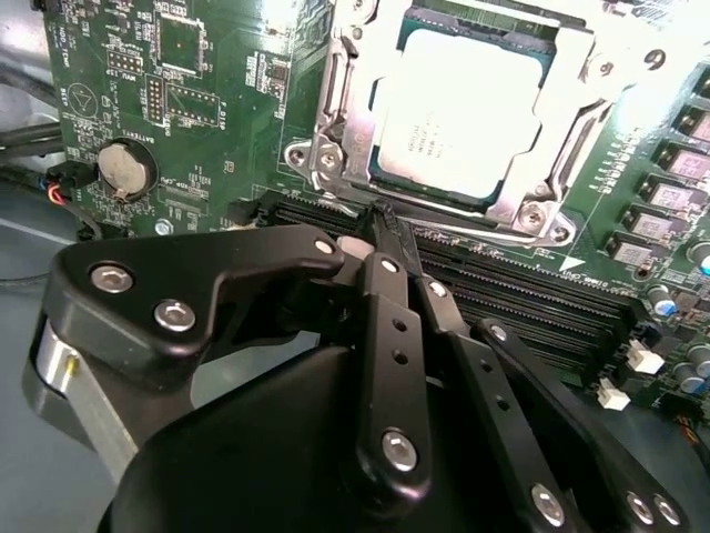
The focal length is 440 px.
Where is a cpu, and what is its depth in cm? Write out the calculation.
Pixel: (462, 110)
Opposite edges: (435, 188), (488, 43)
Size in pixels = sqrt((488 - 435)^2 + (188 - 43)^2) = 154 px
Real size: about 4.4 cm
Distance = focal length * real size / size in pixels = 440 * 4.4 / 154 = 12.6 cm
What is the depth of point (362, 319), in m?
0.10
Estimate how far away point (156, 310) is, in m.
0.07
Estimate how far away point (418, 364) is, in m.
0.09
